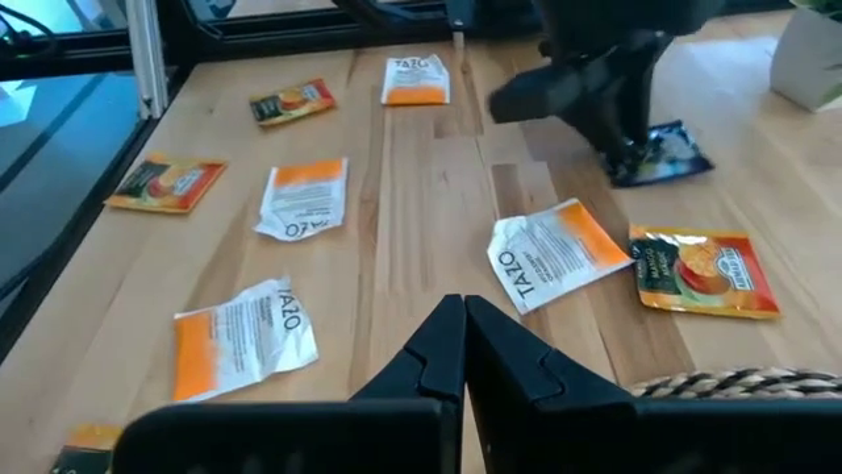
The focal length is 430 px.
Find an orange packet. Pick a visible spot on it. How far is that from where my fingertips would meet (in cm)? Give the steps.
Where the fingertips would meet: at (471, 310), depth ≈ 10.9 cm
Orange packet: at (696, 274), depth ≈ 25.6 cm
Ahead = object depth - fingertip depth = 25.6 - 10.9 = 14.7 cm
Right of the fingertips ≈ 15.0 cm
Down from the fingertips ≈ 0.4 cm
Total distance = √(ahead² + right² + down²) = √(14.7² + 15.0² + 0.4²) = 21.0 cm
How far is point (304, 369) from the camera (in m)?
0.239
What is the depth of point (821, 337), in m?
0.230
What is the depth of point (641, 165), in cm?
32.5
